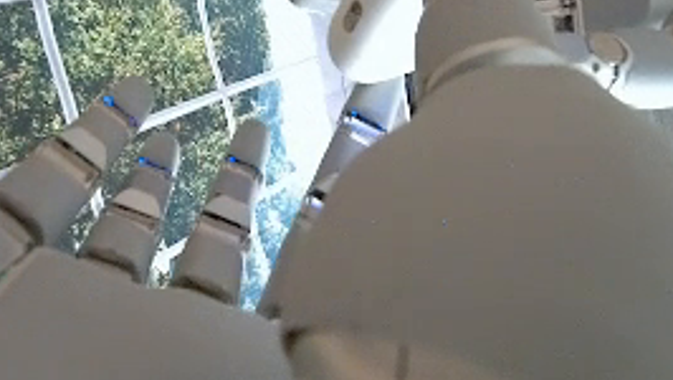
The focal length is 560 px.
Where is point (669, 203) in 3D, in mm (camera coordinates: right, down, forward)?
(32, 1, 63)

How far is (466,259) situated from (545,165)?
13 mm

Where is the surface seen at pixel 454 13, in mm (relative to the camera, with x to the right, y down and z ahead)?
(18, -27, 95)

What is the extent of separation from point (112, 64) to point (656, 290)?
53.3cm

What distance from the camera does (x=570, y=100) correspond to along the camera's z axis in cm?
7.3

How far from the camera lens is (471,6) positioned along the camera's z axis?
9.5 centimetres

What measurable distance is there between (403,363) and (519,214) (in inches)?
0.75

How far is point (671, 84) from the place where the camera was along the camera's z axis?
20.5 cm

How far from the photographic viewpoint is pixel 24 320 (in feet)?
0.21

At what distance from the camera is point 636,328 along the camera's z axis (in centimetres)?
5.8

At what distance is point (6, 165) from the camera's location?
0.43 meters

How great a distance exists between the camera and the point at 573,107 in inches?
2.81

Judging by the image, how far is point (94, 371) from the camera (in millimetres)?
62

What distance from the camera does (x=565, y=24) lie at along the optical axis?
0.25 metres

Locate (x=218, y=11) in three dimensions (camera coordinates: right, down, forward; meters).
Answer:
(-0.140, -0.192, 0.634)
